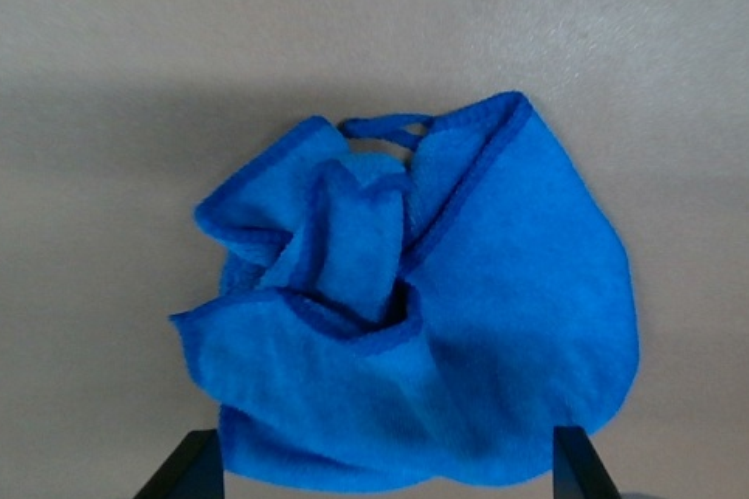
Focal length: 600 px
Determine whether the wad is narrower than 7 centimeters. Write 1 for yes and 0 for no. 0
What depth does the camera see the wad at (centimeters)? 17.1 centimeters
